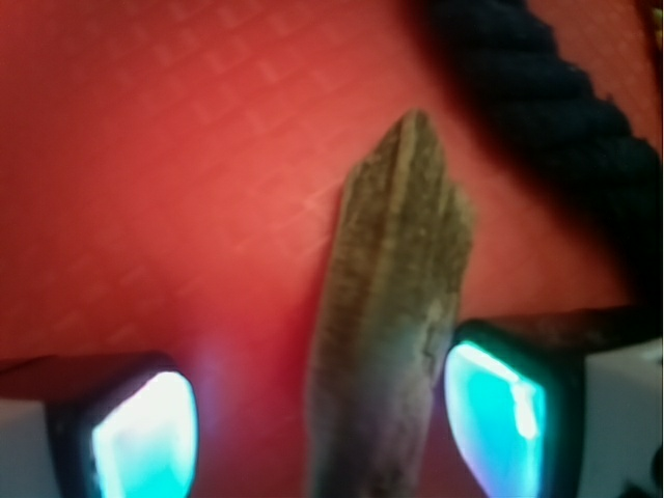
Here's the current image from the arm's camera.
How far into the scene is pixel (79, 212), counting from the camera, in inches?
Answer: Pixel (79, 212) sits about 3.0 in away.
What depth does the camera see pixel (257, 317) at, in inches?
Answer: Roughly 3.1 in from the viewpoint.
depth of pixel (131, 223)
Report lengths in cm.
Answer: Pixel (131, 223) sits about 7.6 cm away.
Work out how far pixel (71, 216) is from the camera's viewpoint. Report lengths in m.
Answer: Close to 0.075 m.
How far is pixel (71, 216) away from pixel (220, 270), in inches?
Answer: Close to 1.4 in.
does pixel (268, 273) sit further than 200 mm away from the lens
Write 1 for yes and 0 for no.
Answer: 0
